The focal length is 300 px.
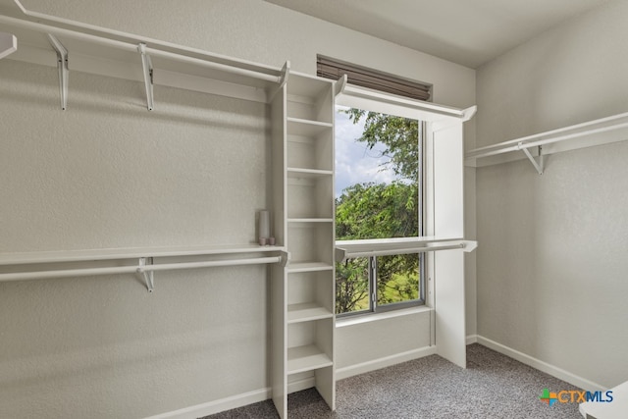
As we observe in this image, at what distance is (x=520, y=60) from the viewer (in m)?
2.47

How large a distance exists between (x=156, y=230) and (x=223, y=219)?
1.21 feet

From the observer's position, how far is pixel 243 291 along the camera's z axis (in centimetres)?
190

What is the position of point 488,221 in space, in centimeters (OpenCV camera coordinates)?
(157, 11, 270)

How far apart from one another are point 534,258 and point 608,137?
966mm

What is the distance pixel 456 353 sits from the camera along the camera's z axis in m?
2.39

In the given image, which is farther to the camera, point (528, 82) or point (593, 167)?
point (528, 82)

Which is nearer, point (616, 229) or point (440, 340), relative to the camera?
point (616, 229)

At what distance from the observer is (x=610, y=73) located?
6.43 feet

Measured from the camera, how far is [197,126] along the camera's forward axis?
1.79 m

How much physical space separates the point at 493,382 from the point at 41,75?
3.30 metres

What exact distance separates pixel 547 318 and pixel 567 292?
26 centimetres

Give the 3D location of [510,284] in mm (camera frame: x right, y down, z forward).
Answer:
(1657, 628, 2521)

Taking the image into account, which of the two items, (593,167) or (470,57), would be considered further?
(470,57)

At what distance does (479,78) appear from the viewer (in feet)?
9.23

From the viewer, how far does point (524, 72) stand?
8.01 ft

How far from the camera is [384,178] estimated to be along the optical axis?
2.54 m

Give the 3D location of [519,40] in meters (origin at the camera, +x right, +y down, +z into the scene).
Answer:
(1.67, -1.37, 2.43)

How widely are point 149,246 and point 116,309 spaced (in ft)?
1.20

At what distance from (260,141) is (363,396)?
1819 millimetres

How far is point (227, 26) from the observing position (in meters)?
1.87
